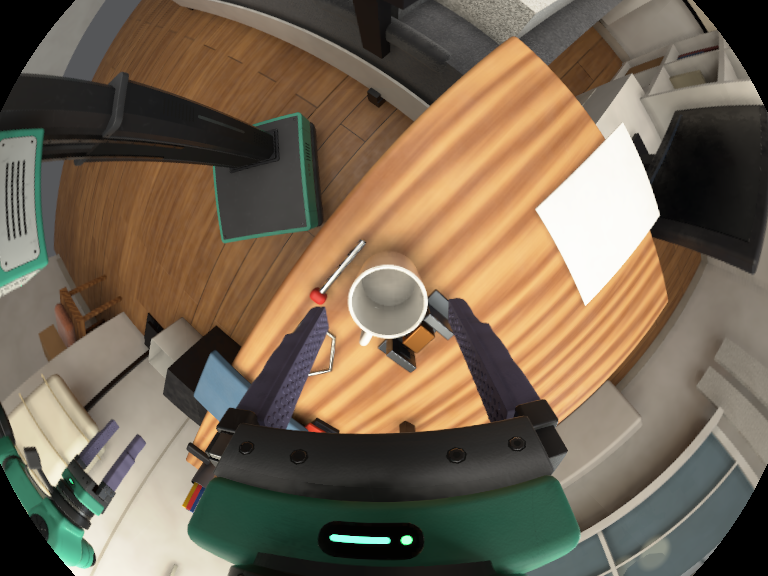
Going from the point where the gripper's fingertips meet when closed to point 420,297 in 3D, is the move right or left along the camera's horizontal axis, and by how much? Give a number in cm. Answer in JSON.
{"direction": "right", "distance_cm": 4.3}

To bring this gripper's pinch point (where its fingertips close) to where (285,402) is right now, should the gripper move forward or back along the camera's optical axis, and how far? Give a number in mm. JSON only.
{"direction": "back", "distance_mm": 76}

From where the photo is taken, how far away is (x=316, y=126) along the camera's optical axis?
0.92 meters

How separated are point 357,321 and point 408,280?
0.11m

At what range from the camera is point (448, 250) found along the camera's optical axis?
35.3 centimetres

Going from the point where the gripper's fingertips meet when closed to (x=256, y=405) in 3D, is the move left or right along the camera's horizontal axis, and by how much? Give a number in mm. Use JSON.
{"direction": "left", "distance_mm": 49}

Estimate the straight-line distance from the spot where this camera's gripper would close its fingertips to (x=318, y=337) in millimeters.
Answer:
48

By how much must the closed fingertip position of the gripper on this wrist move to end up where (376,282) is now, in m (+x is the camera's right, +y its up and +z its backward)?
(-0.013, 0.025, -0.199)

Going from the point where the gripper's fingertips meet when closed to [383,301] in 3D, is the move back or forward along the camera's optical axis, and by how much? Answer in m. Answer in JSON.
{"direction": "forward", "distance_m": 0.209}

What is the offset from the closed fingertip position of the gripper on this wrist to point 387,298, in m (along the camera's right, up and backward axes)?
(0.003, 0.002, -0.207)

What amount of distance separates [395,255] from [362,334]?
115mm

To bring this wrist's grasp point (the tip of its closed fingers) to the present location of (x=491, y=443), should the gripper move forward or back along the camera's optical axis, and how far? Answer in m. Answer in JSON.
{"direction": "back", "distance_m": 0.119}

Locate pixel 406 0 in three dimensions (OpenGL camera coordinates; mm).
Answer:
(37, 475, -223)

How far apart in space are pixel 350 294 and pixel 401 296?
0.362ft

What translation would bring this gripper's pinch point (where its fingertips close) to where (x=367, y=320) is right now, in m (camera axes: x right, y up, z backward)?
(-0.023, -0.023, -0.148)

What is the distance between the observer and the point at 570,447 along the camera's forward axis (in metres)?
1.20

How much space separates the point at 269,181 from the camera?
0.78 meters

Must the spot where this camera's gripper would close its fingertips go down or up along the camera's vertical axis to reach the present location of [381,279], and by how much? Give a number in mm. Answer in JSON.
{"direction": "up", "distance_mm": 30}

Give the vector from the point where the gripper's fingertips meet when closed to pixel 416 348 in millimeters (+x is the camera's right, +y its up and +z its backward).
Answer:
(46, -72, -198)

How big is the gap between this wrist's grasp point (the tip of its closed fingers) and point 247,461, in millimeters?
129
